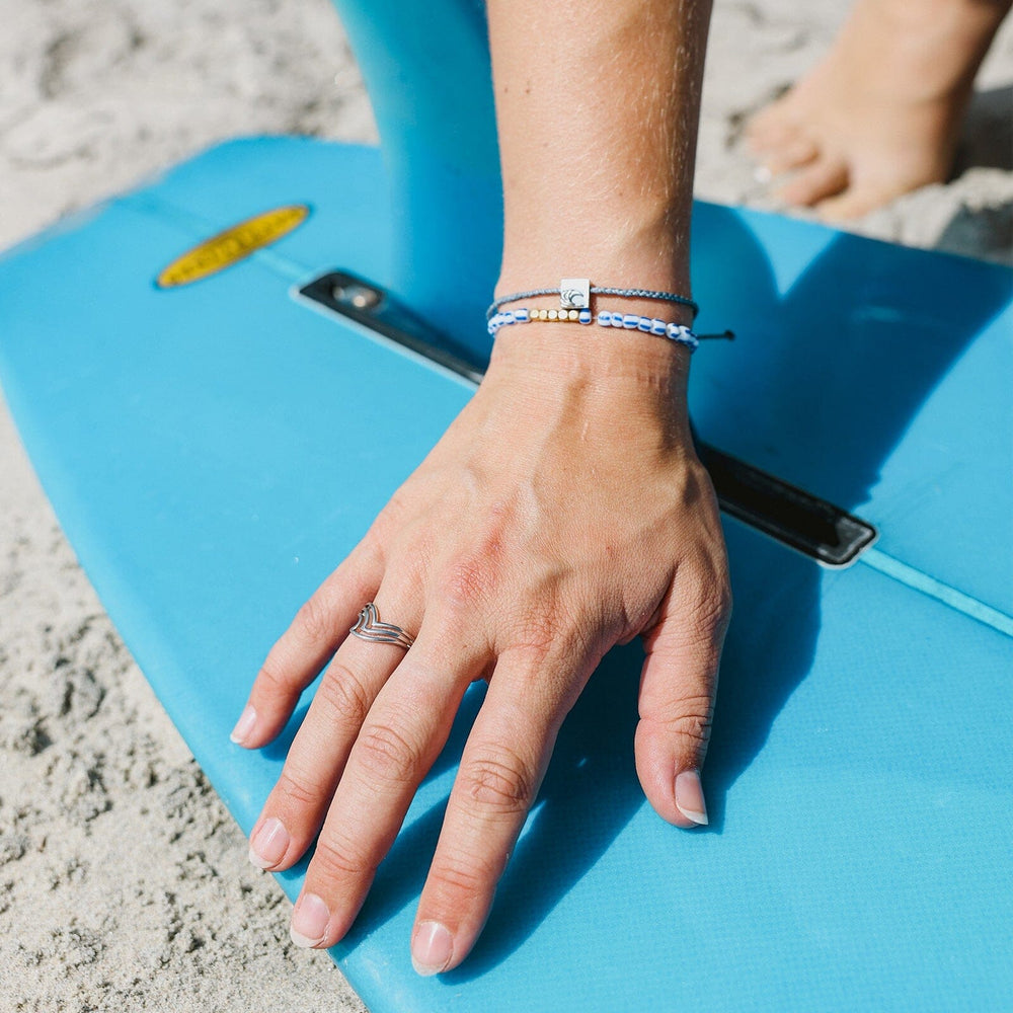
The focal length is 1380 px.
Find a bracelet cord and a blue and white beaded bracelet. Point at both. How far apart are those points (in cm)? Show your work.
Bracelet cord: at (597, 293), depth ≈ 41.8 cm
Blue and white beaded bracelet: at (601, 321), depth ≈ 41.8 cm
Gap across the image ≈ 0.9 cm
Depth gap = 41.8 - 41.8 = 0.0 cm
Straight-line distance = √(gap across the image² + depth gap²) = √(0.9² + 0.0²) = 0.9 cm
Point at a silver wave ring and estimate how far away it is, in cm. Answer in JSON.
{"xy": [379, 629], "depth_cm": 39.4}
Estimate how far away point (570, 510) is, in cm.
39.2
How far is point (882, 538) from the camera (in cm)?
47.2
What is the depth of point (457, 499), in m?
0.403
